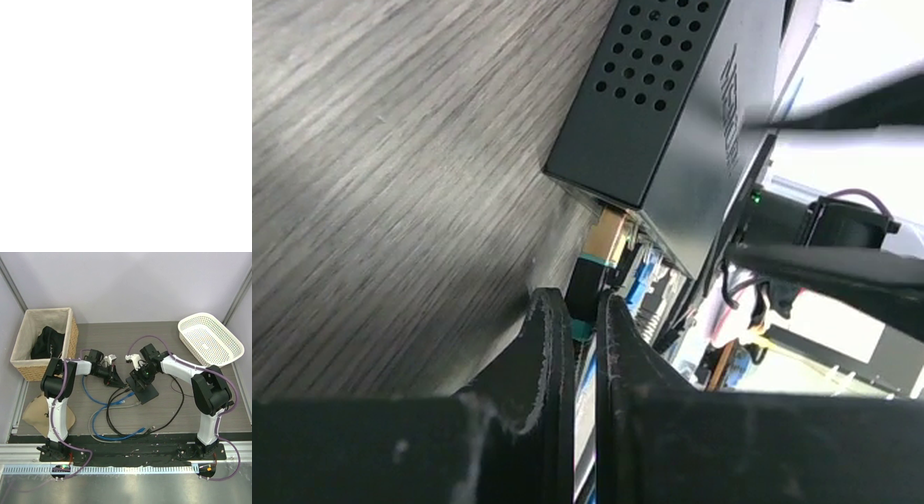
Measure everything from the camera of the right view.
In gripper-forward terms, how far away is the teal-booted plug @ (596, 256) from the tips?
0.6 centimeters
